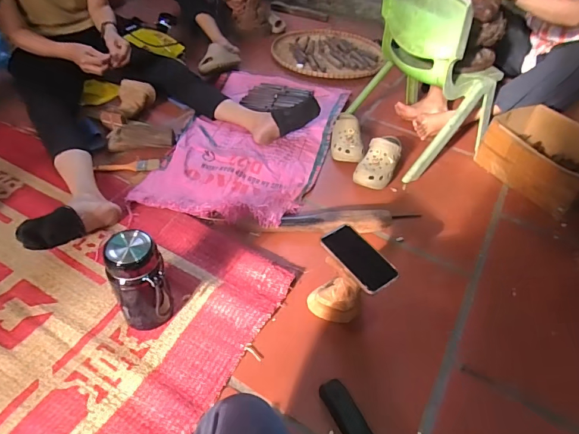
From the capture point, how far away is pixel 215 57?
1395 mm

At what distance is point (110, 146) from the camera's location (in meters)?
1.152

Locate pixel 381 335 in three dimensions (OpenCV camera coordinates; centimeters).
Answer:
(18.6, 24.0, 79.4)

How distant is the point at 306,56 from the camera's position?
165.0 cm

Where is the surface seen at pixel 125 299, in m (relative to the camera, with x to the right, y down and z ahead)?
(-0.314, 0.158, 0.752)

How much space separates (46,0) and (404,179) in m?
1.210

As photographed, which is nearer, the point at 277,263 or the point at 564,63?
the point at 277,263

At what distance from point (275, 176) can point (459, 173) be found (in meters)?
0.546

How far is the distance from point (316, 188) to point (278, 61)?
2.505 ft

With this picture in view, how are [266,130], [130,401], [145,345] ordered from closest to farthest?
[130,401]
[145,345]
[266,130]

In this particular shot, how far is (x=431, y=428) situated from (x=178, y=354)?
48.3 cm

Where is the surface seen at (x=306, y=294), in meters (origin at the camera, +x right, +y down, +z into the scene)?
(0.038, 0.173, 0.877)

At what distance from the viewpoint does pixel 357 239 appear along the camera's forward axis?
74.4cm

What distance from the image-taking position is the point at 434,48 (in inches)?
38.58

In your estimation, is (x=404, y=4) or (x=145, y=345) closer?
(x=145, y=345)

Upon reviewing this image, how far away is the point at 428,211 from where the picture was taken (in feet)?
3.519

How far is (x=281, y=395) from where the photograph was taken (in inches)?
28.45

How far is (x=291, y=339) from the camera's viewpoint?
2.614ft

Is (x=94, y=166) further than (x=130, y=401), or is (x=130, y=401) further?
(x=94, y=166)

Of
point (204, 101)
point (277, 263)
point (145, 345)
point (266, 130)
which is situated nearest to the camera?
point (145, 345)

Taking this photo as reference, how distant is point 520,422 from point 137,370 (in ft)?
2.289

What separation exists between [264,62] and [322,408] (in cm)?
131.9

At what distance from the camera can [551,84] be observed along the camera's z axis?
113.7 centimetres
